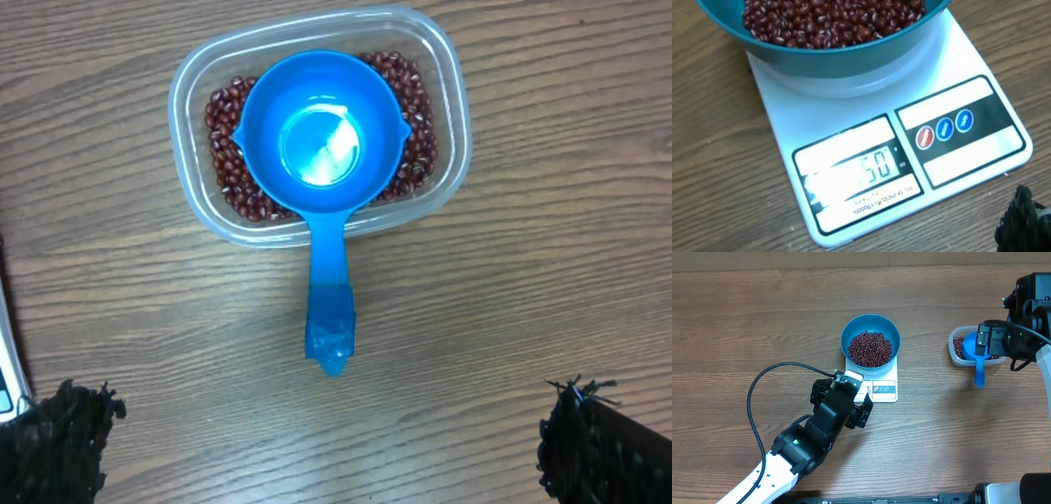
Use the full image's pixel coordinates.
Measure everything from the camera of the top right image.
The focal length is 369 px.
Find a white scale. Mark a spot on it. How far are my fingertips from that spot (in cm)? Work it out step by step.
Where the fingertips would meet: pixel (831, 215), depth ≈ 9.5 cm
White scale: pixel (961, 51), depth ≈ 25.8 cm
Forward = object depth - fingertip depth = 25.8 - 9.5 = 16.3 cm
Right of the fingertips ≈ 8.9 cm
Down from the fingertips ≈ -5.8 cm
Straight-line distance = √(forward² + right² + down²) = √(16.3² + 8.9² + (-5.8)²) = 19.5 cm
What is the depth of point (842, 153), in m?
0.234
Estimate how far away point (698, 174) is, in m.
0.255
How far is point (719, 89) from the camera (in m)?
0.284
